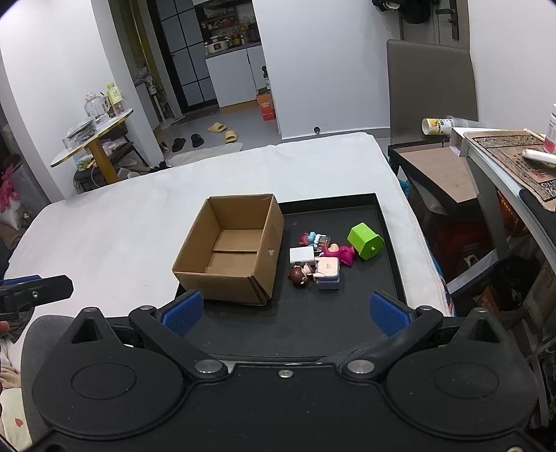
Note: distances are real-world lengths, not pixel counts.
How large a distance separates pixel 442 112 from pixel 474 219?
49.8 centimetres

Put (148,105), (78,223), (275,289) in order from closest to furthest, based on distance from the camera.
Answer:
(275,289) → (78,223) → (148,105)

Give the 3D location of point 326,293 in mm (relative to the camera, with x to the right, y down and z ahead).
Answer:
(71, 109, 432)

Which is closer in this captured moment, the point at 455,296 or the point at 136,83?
the point at 455,296

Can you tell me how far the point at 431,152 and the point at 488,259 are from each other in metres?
0.387

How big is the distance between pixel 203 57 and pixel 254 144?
1.842 meters

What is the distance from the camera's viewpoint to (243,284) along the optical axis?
1.247 ft

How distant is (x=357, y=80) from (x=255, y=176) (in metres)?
1.206

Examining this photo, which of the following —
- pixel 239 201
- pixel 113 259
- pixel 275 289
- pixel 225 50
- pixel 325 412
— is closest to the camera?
pixel 325 412

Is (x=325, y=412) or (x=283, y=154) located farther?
(x=283, y=154)

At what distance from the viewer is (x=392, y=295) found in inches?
15.94

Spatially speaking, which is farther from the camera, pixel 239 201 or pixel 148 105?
pixel 148 105

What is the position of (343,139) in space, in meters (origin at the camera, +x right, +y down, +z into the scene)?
(0.193, -0.305, 0.817)

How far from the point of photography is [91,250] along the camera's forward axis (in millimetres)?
660

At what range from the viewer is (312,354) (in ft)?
1.183

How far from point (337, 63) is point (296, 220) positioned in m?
1.347

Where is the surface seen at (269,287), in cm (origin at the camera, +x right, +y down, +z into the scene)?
(-2.7, 9.3, 41.8)

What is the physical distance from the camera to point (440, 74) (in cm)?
68.5

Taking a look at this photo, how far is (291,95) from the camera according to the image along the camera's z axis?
1551mm

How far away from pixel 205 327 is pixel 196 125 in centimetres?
269.1

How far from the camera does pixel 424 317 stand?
0.253 feet

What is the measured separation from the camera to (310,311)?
1.361 ft

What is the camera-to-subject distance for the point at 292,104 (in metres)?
1.599
